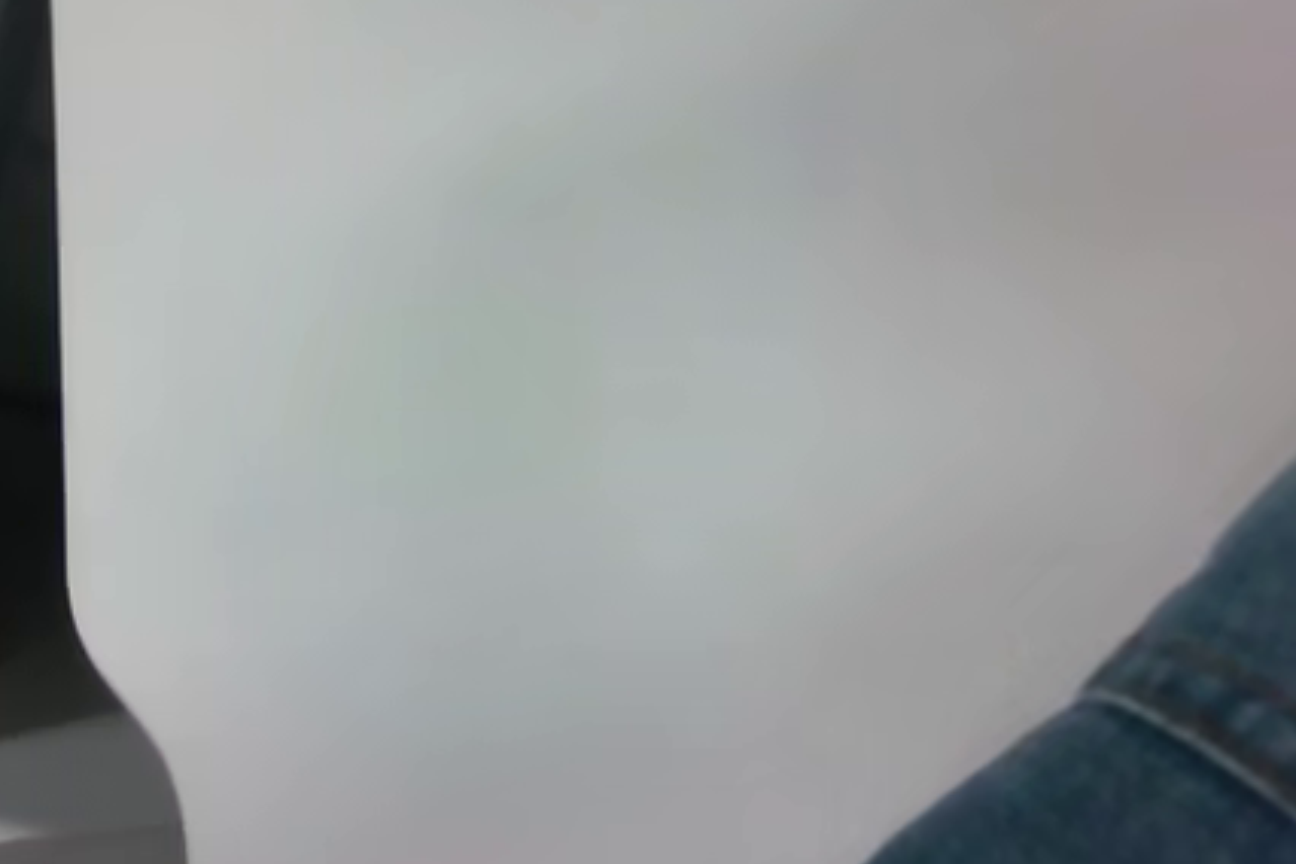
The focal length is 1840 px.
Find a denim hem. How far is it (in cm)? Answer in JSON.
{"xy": [1230, 713], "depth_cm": 24.7}
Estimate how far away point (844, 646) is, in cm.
29.3
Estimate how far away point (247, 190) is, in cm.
39.7
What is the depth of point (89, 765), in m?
0.62
